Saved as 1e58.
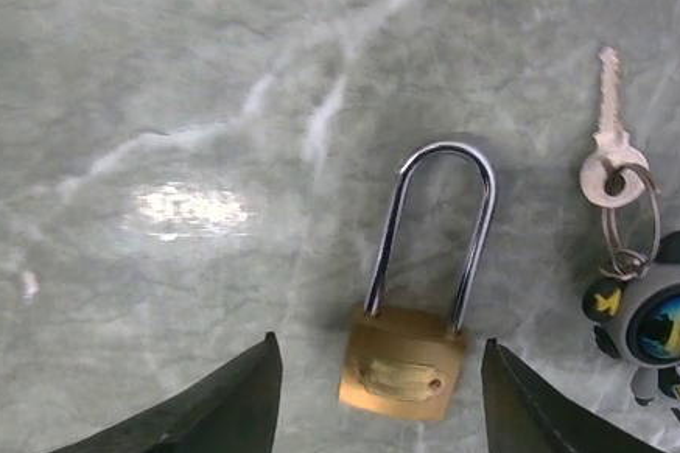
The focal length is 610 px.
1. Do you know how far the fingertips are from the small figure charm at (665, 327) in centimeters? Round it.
About 7 cm
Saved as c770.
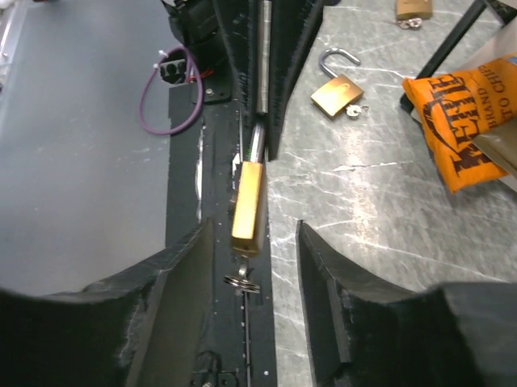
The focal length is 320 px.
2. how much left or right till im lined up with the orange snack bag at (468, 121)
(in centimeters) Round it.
Right 26 cm
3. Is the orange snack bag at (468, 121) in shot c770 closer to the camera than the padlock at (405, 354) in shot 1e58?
No
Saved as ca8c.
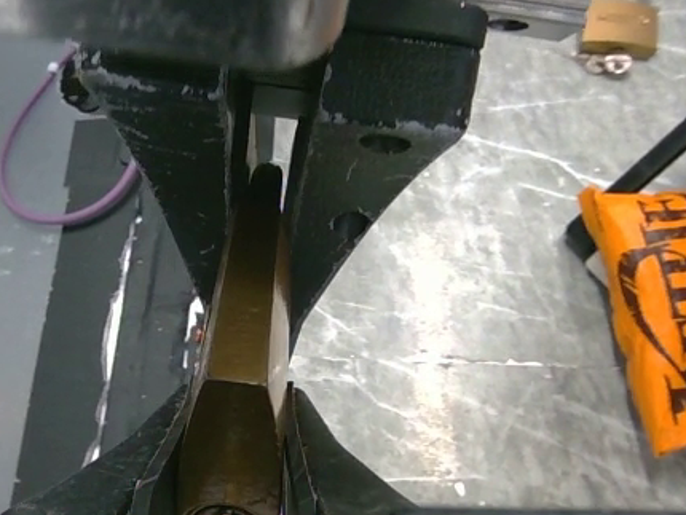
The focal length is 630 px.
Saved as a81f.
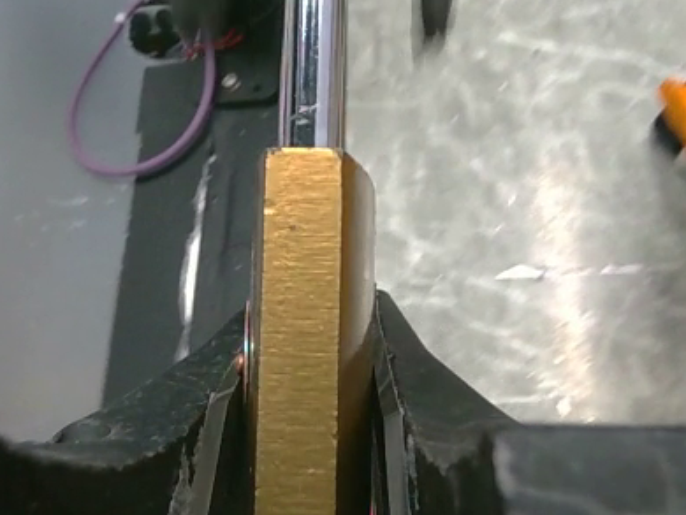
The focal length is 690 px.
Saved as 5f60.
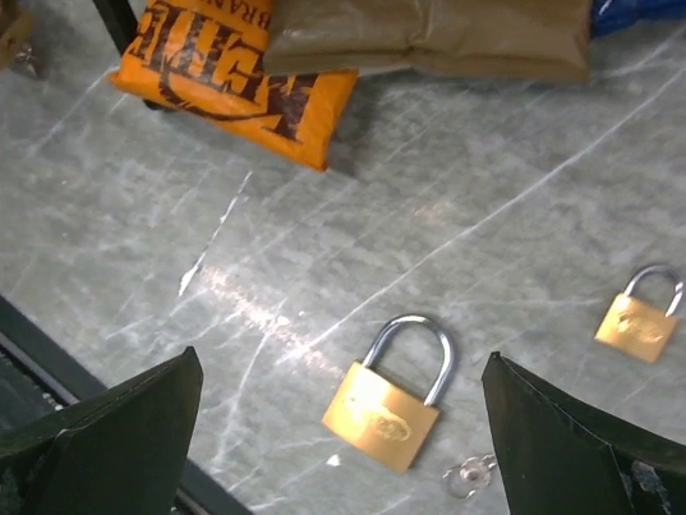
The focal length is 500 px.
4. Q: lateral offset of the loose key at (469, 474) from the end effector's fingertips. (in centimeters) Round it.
Right 8 cm
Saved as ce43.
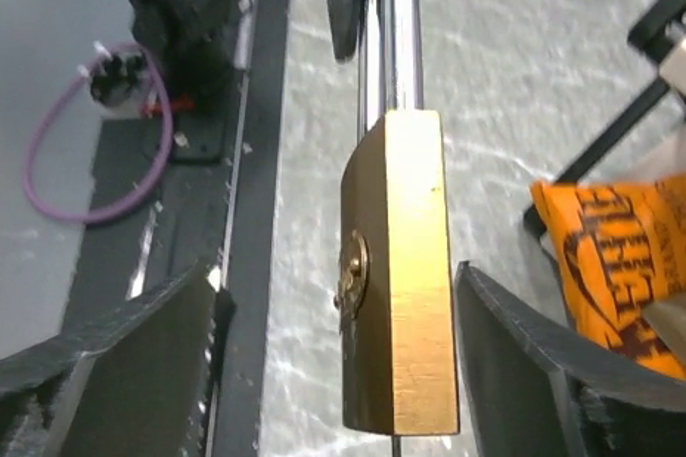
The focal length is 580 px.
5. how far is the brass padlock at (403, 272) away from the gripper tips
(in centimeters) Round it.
About 7 cm
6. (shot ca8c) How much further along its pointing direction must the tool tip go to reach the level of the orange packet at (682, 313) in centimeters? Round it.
About 16 cm
